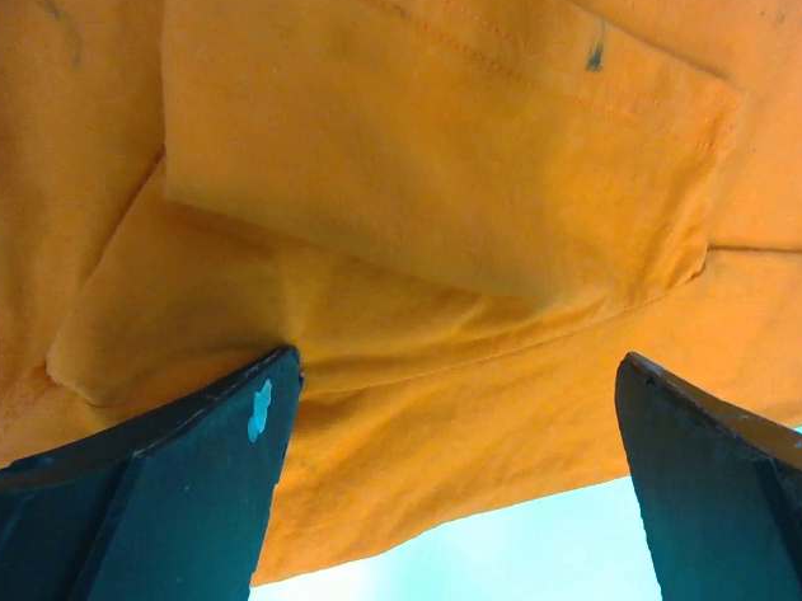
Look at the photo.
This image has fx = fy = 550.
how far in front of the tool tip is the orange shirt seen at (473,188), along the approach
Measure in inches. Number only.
1.4
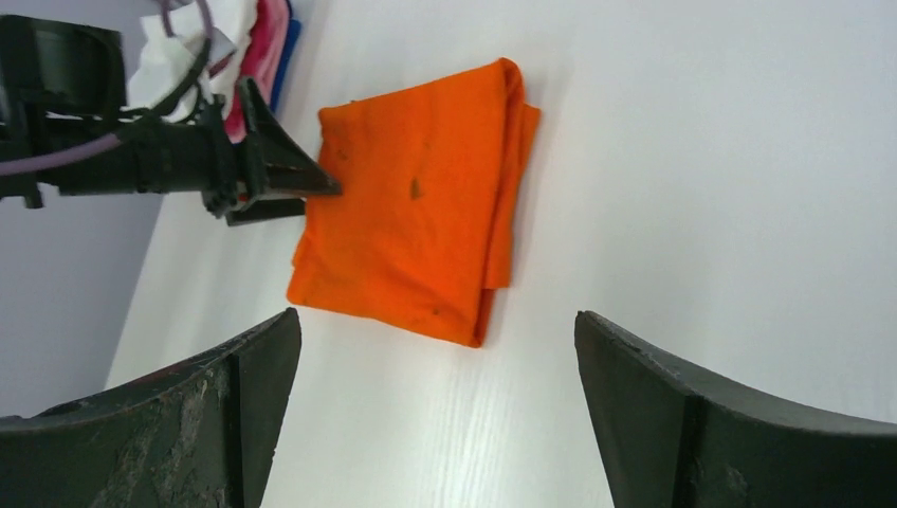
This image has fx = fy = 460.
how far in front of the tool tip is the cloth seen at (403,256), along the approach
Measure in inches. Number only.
6.5
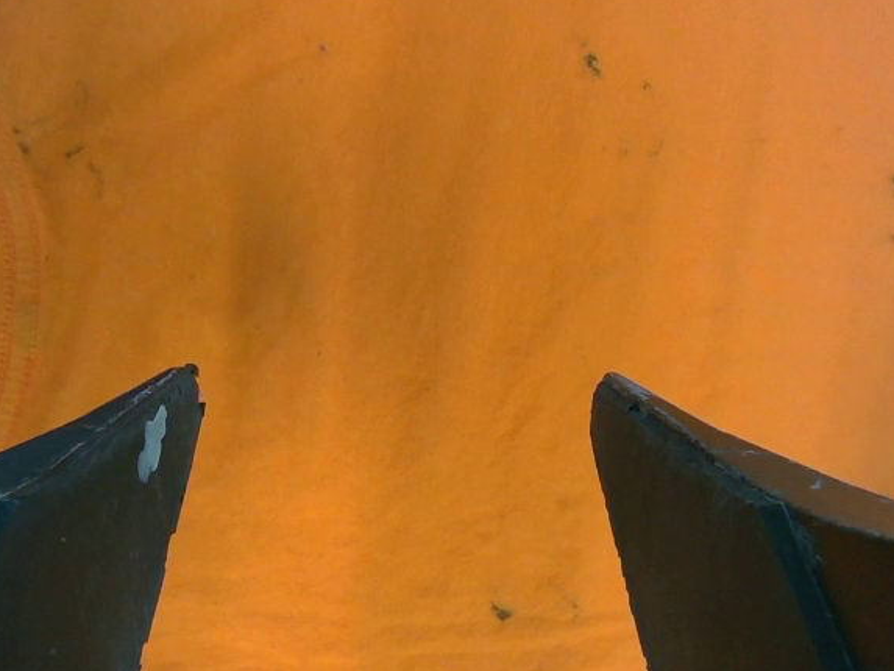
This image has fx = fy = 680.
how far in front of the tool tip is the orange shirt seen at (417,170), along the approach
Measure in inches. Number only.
4.4
